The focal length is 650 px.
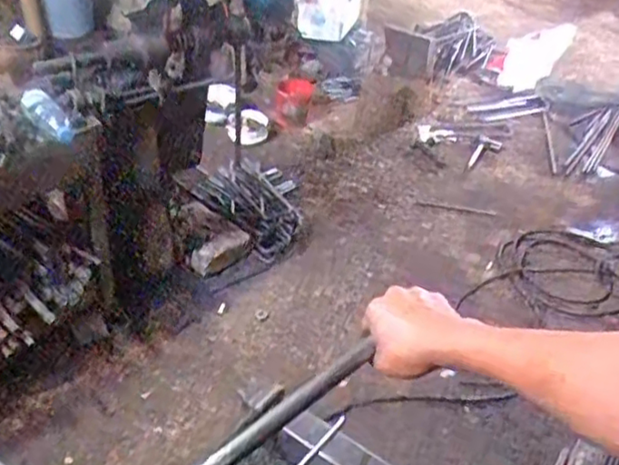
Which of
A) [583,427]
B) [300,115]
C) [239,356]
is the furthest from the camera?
[300,115]

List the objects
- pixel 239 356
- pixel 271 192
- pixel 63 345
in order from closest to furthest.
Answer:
pixel 63 345 → pixel 239 356 → pixel 271 192

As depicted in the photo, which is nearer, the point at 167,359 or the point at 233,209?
the point at 167,359

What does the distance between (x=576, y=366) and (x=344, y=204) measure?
6.919 feet

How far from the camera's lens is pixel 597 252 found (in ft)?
6.954

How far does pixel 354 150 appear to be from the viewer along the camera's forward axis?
2605 mm

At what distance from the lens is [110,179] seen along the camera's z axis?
1.699 meters

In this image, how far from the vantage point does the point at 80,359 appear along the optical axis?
1.667 m

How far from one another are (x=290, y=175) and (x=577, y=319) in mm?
1203

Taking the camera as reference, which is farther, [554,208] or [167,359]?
[554,208]

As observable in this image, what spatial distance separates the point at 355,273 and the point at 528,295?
0.537 metres

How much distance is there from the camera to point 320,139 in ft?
9.104

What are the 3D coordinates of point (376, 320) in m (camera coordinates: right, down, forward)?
(0.062, 0.082, 0.611)

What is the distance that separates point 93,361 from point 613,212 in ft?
5.959

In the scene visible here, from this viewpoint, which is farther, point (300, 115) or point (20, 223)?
point (300, 115)

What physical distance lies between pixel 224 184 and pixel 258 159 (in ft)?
1.711

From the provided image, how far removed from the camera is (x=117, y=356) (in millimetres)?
1741

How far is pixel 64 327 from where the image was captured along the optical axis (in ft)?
5.412

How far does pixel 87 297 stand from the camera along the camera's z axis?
5.629 feet

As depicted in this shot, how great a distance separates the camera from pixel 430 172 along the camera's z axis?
2.574 meters

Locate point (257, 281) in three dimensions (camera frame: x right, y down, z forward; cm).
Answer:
(-16.1, 15.2, 201.1)

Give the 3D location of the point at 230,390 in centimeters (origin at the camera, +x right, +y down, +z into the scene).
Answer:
(-20.6, 41.1, 169.2)

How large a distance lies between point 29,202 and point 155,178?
405mm
